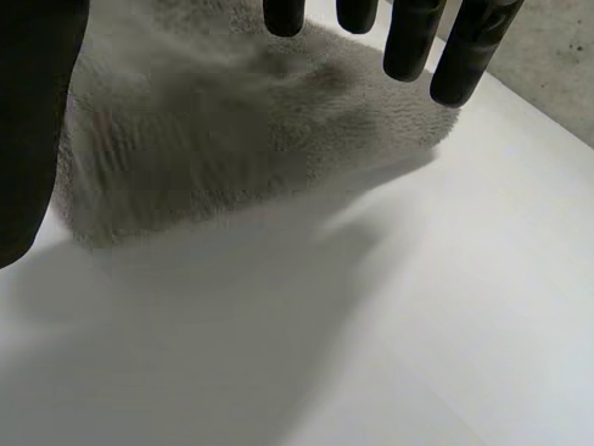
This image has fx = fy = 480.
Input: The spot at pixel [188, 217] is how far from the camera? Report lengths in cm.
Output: That's 28.1 centimetres.
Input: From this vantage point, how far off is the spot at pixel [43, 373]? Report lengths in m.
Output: I'd say 0.202 metres.
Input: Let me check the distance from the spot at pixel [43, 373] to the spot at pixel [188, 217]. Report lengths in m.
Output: Approximately 0.114 metres.
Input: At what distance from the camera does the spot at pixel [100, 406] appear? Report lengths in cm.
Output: Approximately 20.3 centimetres.
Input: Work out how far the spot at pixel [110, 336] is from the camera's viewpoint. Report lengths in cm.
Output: Maybe 22.2 centimetres.
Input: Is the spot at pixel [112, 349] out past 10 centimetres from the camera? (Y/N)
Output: Y.
